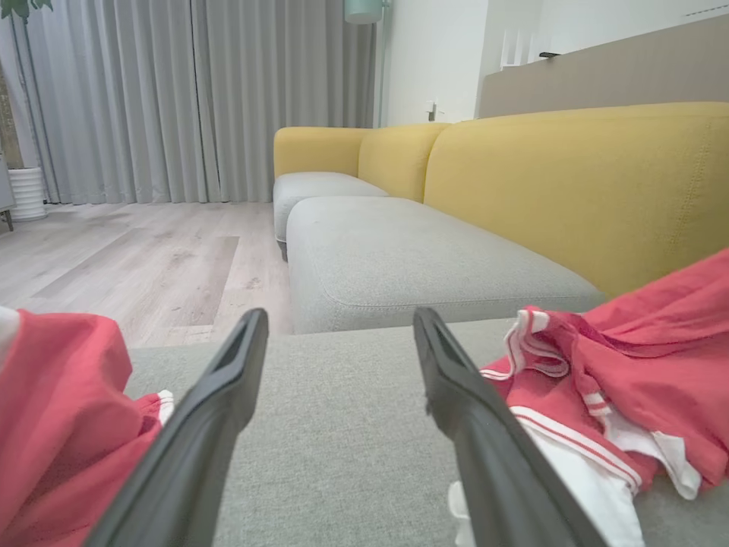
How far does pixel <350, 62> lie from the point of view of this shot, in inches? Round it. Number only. 130
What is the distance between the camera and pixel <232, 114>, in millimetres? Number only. 3193
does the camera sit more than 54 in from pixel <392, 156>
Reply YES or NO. YES
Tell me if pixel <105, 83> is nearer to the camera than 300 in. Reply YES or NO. YES
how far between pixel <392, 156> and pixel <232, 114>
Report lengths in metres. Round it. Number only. 1.92
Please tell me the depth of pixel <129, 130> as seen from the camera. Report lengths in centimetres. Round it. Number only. 302
